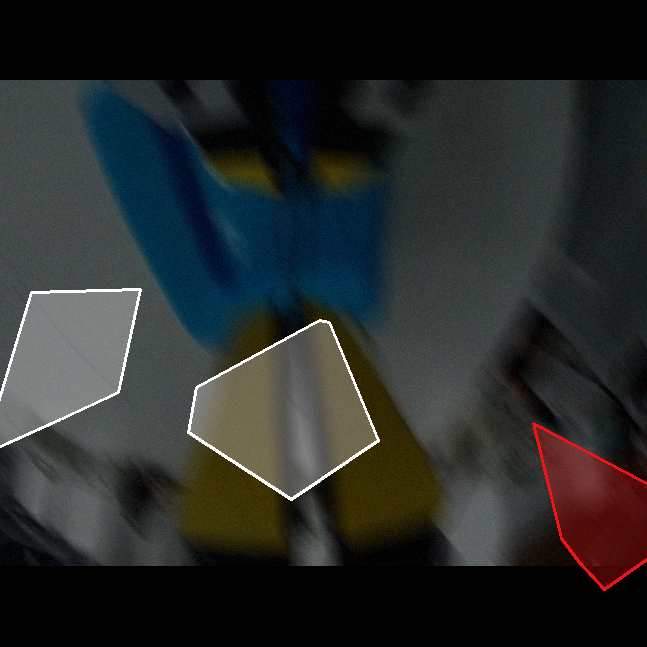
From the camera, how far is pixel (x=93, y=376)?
27.9cm.
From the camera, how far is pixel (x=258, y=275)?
19.1cm.
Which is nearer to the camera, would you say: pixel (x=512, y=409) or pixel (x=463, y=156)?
Pixel (x=463, y=156).
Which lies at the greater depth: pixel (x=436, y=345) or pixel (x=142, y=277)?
Pixel (x=436, y=345).
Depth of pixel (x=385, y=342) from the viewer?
27.4cm.
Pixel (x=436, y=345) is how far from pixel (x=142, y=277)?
30.1cm.
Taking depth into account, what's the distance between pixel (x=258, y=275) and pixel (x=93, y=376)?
31.3cm.
